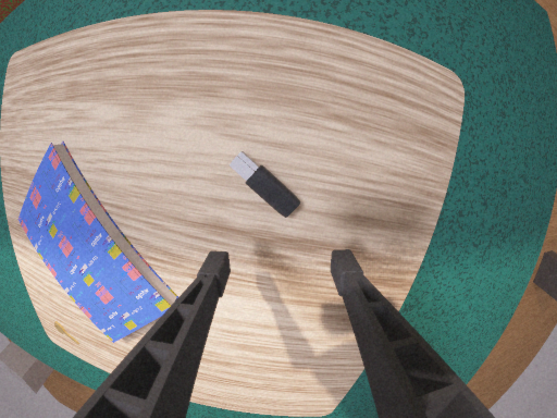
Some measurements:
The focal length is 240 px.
Which is further off, the key at (x=62, y=330) or the plug at (x=265, y=184)?
Options: the key | the plug
the key
Tell me how far into the scene the book at (x=89, y=249) sits, measured from the camera.
Options: 10 inches | 6 inches
6 inches
Is the surface at (x=34, y=285) more than 19 inches from where the picture was taken?
Options: No | Yes
No
How much distance lies between the plug at (x=265, y=184) and the key at (x=62, y=330), point to point?
Options: 7 inches | 2 inches | 14 inches | 3 inches
14 inches
Would you say the surface at (x=441, y=16) or the surface at (x=325, y=341) is farther from the camera?
Options: the surface at (x=325, y=341) | the surface at (x=441, y=16)
the surface at (x=325, y=341)
